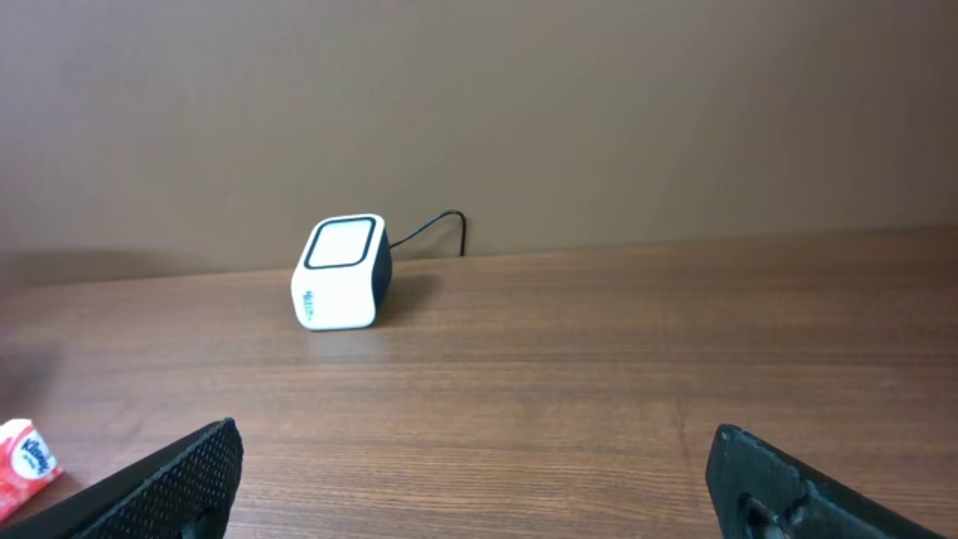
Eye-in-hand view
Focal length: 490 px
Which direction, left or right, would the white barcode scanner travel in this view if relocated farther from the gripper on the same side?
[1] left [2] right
[1]
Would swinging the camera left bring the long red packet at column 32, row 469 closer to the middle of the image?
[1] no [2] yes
[2]
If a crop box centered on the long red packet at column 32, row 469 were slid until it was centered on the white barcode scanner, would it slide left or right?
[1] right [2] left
[1]
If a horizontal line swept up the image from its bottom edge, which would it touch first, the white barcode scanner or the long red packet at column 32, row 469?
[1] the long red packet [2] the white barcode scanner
[1]
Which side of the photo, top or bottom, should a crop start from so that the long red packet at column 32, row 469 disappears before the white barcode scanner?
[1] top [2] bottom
[2]
